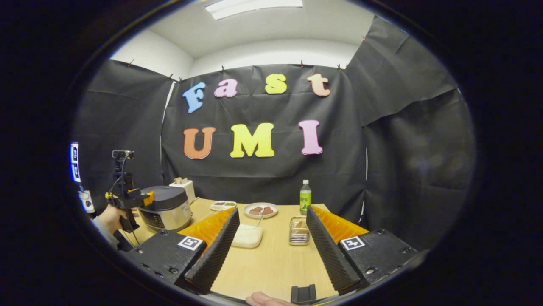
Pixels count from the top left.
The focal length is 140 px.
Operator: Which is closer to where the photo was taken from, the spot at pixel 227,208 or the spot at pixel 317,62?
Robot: spot at pixel 227,208
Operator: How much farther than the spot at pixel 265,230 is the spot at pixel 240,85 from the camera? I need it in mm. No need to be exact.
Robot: 572
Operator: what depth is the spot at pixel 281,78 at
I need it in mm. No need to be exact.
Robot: 1117
